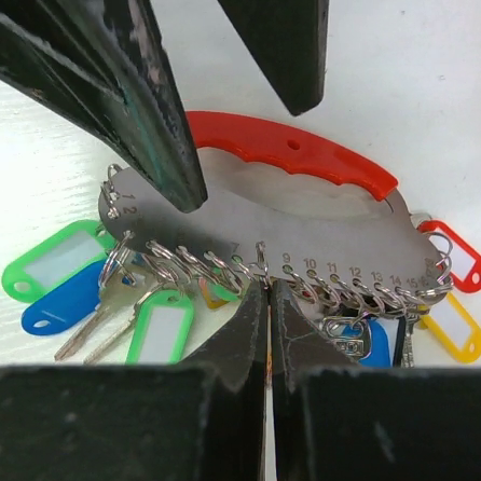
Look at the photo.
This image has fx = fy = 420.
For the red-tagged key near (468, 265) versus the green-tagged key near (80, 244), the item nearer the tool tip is the green-tagged key.
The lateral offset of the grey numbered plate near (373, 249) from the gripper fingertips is 4.3 centimetres to the right.
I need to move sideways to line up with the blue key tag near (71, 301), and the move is 8.6 centimetres to the left.
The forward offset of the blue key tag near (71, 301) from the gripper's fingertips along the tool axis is 1.2 centimetres.
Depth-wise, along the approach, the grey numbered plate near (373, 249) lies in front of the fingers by 2.8 centimetres.
